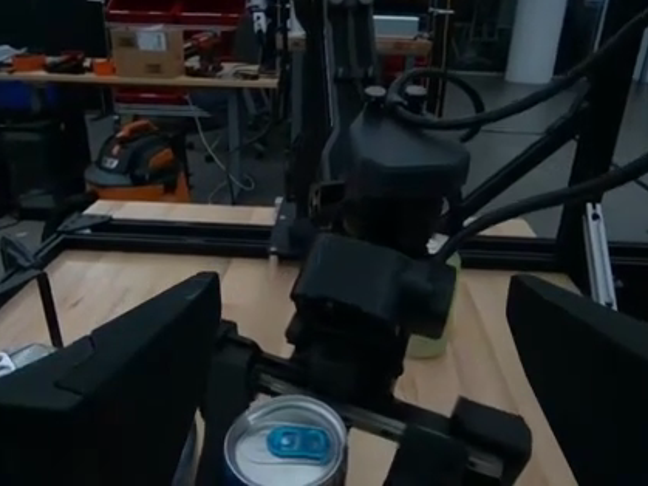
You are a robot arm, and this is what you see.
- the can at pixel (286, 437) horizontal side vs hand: Left.
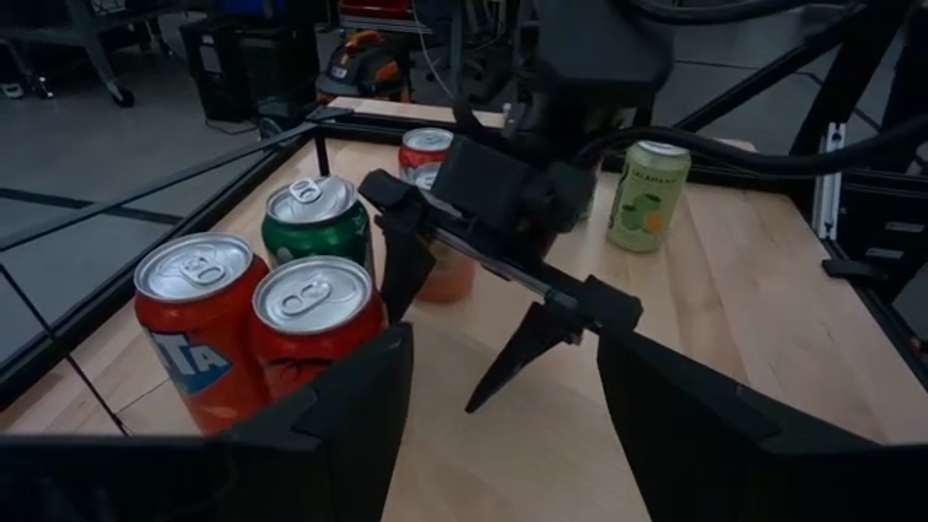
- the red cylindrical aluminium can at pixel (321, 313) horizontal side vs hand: Left.
